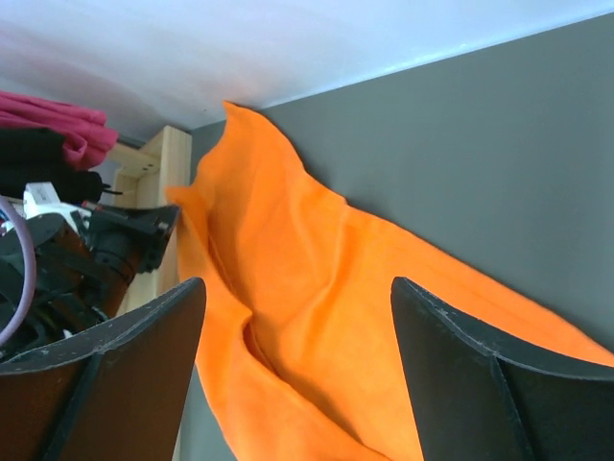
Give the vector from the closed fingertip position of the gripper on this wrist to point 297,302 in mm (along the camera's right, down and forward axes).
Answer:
(-7, 60, 291)

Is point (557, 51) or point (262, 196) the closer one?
point (557, 51)

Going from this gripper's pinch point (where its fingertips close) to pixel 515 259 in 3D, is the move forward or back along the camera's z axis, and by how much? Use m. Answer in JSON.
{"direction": "forward", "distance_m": 0.157}

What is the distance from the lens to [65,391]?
0.200 feet

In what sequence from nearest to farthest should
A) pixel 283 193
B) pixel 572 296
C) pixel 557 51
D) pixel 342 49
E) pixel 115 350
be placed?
1. pixel 115 350
2. pixel 572 296
3. pixel 557 51
4. pixel 342 49
5. pixel 283 193

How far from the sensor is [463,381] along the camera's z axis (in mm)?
83

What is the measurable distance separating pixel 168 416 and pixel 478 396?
8.3cm

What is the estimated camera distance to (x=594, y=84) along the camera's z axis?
293mm

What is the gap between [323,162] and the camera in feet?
1.554

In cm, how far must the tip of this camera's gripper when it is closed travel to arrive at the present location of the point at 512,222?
24.2

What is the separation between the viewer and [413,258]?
0.360 m

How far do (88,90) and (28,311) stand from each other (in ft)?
1.458

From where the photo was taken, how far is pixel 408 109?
15.95 inches

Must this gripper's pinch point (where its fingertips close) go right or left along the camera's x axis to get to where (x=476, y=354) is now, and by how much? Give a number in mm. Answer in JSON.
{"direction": "right", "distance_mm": 39}

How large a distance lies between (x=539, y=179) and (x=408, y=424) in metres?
0.239

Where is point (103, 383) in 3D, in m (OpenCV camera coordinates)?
(-0.040, 0.029, 0.072)

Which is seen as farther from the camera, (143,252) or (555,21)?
(143,252)

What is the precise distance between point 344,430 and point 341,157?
300 mm

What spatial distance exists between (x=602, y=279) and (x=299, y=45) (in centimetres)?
35.9

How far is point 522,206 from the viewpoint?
0.310 metres

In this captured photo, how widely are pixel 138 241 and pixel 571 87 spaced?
0.445 m

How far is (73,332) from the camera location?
0.345 meters

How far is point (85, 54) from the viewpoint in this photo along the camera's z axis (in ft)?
1.668

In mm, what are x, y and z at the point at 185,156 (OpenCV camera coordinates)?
(-230, -147, 711)

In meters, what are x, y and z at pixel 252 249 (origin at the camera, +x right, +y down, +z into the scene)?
(-0.075, 0.022, 0.526)

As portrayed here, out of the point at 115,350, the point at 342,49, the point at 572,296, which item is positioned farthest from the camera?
the point at 342,49

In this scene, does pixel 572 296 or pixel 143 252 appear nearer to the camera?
pixel 572 296
